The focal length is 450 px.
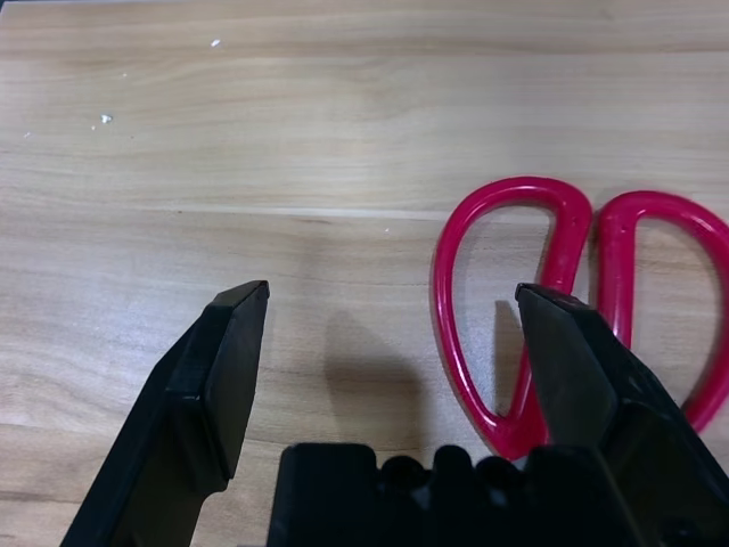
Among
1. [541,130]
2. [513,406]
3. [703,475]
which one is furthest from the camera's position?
[541,130]

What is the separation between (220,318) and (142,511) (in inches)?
1.63

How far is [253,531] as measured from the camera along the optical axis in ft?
0.418

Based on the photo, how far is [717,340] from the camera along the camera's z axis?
12.7cm

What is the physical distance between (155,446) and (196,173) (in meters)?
0.121

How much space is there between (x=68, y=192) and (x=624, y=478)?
0.198 metres

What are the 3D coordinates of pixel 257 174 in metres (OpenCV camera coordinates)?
(-0.038, -0.035, 0.163)

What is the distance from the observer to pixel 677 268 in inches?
5.29

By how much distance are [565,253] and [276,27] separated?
0.468 ft

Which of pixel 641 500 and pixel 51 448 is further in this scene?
pixel 51 448

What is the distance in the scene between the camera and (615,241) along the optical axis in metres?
0.134

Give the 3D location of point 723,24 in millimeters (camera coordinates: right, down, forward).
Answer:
(126, -86, 156)

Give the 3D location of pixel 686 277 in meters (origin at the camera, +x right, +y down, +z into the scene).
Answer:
(0.098, 0.002, 0.133)

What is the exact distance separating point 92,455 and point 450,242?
13.1 centimetres

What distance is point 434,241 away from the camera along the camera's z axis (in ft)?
0.480

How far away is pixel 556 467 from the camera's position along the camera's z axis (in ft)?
0.203

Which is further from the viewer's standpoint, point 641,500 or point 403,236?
point 403,236

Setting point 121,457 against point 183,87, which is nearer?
point 121,457

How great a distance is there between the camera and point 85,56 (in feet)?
0.636

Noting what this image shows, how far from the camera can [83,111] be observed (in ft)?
0.607

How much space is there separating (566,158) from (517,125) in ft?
0.066

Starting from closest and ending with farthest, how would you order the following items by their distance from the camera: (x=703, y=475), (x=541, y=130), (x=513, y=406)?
1. (x=703, y=475)
2. (x=513, y=406)
3. (x=541, y=130)

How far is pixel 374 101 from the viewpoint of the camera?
0.544 feet
